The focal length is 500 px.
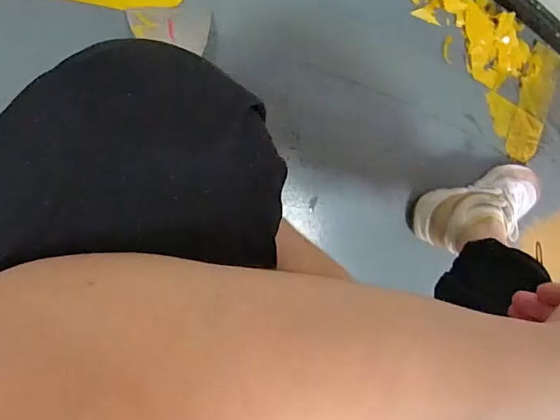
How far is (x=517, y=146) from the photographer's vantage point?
76.9cm

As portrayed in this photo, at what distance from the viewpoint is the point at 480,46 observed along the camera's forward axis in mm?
674

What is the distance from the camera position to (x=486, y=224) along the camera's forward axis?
64.9 centimetres

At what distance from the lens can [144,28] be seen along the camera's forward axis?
0.523 metres

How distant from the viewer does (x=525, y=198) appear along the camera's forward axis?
0.738 metres

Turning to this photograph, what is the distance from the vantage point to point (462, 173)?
75.0 cm

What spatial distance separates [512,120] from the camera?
2.442 feet

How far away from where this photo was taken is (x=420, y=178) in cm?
72.8

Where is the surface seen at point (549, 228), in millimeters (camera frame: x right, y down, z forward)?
(538, 16, 870)

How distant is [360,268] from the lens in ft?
2.345
